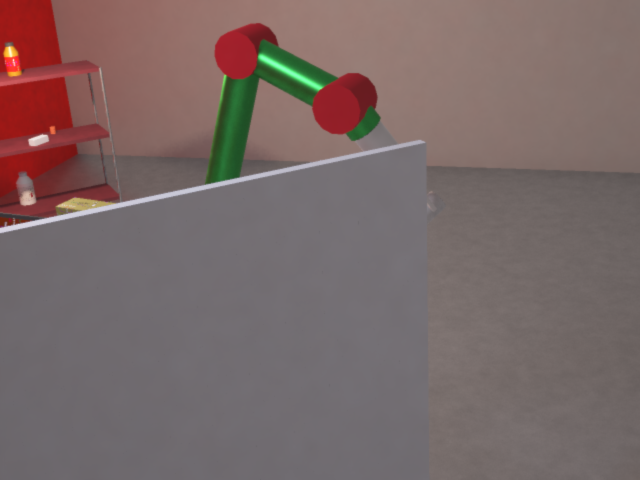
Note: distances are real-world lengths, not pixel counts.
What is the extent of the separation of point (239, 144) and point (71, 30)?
13.044 ft

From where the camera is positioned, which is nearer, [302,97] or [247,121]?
[302,97]

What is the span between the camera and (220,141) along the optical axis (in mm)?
1957

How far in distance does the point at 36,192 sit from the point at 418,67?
240.6 centimetres

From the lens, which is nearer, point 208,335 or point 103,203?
point 208,335

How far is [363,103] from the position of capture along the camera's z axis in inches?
67.75

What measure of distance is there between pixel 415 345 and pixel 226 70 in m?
0.74

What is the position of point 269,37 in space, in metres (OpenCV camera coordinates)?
(-0.112, -0.449, 1.884)

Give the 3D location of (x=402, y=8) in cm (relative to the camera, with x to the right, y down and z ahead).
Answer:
(47.1, -132.2, 485.3)

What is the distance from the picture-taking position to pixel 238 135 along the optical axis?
1.95 m

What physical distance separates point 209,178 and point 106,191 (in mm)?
1551

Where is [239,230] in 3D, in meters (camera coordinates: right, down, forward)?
(-0.126, -0.015, 1.331)

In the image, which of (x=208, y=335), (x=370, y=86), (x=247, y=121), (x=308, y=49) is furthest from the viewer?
(x=308, y=49)

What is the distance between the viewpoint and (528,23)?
4693 mm

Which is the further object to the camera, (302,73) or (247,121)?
(247,121)

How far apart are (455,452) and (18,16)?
394.3 cm

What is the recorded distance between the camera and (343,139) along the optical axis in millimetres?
5265

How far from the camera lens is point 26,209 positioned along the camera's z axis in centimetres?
329.5

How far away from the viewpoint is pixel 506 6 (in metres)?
4.69

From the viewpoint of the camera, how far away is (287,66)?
179.4 centimetres

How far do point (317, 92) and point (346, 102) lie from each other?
0.270ft

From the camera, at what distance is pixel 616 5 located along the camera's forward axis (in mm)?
4532

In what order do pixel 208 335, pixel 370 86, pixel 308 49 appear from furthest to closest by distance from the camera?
pixel 308 49 > pixel 370 86 > pixel 208 335
